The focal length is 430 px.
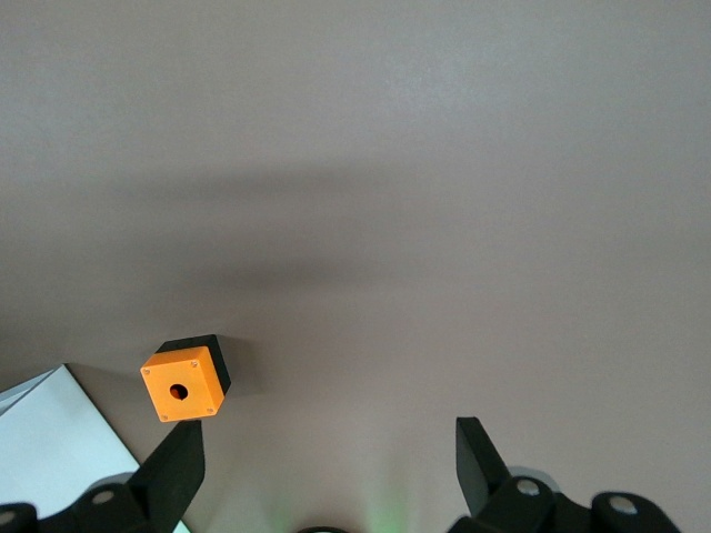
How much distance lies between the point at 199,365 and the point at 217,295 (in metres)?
0.09

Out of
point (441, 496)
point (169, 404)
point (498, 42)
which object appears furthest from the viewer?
point (441, 496)

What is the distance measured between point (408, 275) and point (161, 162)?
0.31 metres

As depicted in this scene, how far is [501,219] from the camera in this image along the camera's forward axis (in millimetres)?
495

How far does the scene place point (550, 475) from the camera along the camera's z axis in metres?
0.62

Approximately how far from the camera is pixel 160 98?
46.0cm

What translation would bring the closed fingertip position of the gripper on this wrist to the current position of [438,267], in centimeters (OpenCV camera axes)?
(10.7, -6.1, 35.2)

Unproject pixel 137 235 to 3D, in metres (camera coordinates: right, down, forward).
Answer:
(-0.264, -0.039, 0.511)

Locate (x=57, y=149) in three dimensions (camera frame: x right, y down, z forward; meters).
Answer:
(-0.339, -0.134, 0.479)

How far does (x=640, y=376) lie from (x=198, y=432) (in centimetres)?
59.9

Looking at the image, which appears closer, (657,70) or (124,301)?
(657,70)

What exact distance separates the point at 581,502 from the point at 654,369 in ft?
0.77

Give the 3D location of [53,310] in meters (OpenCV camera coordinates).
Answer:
(-0.389, 0.054, 0.544)

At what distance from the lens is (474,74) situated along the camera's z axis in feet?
1.47

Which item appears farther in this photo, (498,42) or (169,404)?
(169,404)

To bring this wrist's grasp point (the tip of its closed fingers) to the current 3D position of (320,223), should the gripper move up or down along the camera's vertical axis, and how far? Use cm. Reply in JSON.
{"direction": "up", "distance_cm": 11.2}

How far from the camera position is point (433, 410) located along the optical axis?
1.913 ft

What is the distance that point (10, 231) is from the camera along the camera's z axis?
511mm

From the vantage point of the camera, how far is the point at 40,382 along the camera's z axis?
0.53 metres

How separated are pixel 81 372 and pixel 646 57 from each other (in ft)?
2.52

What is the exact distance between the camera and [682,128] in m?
0.46

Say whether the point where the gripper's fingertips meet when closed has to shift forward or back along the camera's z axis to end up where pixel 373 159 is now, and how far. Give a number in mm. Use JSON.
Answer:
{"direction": "forward", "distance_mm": 313}

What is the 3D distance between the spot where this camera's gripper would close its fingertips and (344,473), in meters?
0.52

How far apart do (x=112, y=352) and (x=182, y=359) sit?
134 millimetres

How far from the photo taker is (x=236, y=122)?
0.47 meters

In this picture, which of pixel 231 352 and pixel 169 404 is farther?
pixel 231 352

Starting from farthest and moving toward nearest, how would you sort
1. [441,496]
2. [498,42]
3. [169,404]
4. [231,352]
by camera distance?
[441,496] > [231,352] > [169,404] > [498,42]
